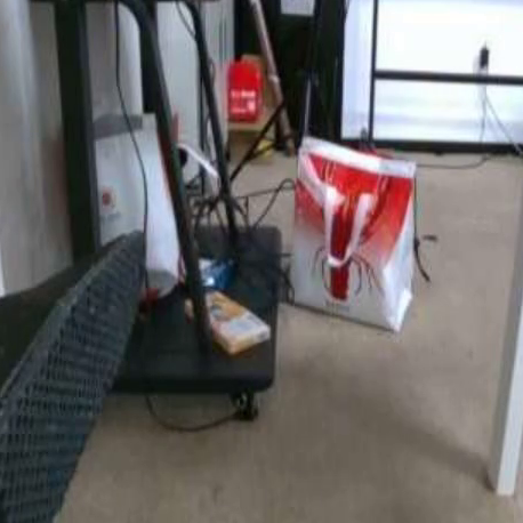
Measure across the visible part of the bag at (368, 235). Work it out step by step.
True span ≈ 29.5 cm
Endpoints: (294, 230), (413, 238)
Span in the image = sqrt((413 - 294)^2 + (238 - 230)^2) = 119 px
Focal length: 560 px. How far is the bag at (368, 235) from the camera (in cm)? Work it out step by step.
Depth = focal length * true span / span in the image = 560 * 29.5 / 119 = 138.8 cm
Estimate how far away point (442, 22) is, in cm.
296.6
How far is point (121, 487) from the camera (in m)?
0.902
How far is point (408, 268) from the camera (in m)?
1.461
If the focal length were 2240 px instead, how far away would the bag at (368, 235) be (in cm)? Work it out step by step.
Depth = focal length * true span / span in the image = 2240 * 29.5 / 119 = 555.3 cm
